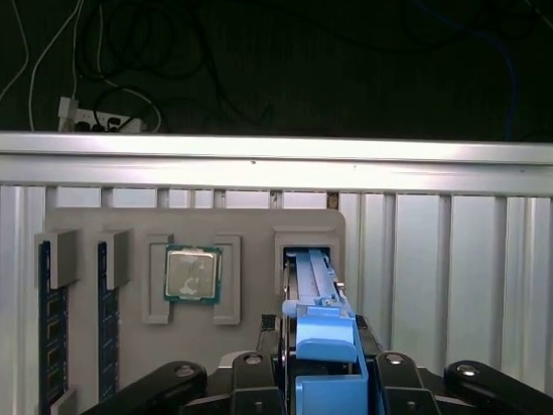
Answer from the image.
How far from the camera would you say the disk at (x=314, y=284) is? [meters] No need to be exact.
Somewhere near 0.18 m.
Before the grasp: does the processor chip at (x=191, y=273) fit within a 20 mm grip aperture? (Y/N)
N
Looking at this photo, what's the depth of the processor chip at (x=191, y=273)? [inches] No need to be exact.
I'd say 10 in.
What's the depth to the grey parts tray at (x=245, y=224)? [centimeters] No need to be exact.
The depth is 27 cm.
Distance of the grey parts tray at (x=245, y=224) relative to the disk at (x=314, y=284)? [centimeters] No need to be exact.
The distance is about 10 cm.
